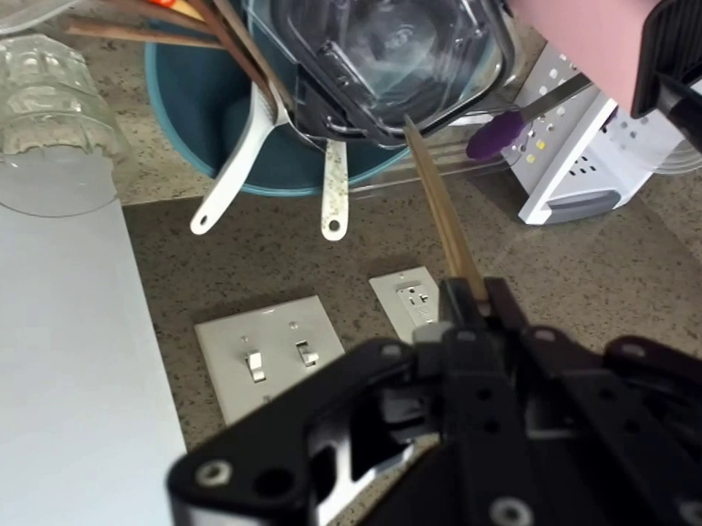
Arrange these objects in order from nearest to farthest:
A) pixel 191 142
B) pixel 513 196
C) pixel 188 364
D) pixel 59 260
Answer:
pixel 191 142 → pixel 59 260 → pixel 188 364 → pixel 513 196

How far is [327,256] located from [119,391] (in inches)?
9.41

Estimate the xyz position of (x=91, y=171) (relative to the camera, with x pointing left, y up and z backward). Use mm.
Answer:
(192, 68, -411)

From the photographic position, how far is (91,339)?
15.61 inches

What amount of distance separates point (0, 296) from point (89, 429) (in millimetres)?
114

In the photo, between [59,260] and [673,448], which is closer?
[673,448]

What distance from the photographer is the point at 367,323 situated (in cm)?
51.6

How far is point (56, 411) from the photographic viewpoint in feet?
1.21

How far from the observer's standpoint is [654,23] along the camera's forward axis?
0.906 ft

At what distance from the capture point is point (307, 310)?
50.8cm

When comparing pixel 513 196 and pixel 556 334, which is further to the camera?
pixel 513 196

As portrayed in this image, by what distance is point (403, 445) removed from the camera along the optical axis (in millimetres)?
124

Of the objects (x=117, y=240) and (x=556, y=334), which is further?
(x=117, y=240)

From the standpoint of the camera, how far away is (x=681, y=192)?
2.366 ft

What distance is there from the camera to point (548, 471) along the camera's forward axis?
0.09m

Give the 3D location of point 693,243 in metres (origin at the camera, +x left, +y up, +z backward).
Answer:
(-0.475, 0.027, -0.719)

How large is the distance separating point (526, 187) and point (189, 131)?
43.3 centimetres

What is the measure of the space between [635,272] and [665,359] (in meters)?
0.63

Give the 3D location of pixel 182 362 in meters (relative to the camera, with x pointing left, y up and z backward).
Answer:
(0.138, -0.082, -0.451)

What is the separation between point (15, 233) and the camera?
0.41 metres

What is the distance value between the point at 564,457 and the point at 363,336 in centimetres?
41.9

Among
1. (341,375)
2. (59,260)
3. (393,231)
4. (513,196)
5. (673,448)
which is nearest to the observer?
(673,448)

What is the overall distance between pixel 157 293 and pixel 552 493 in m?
0.45
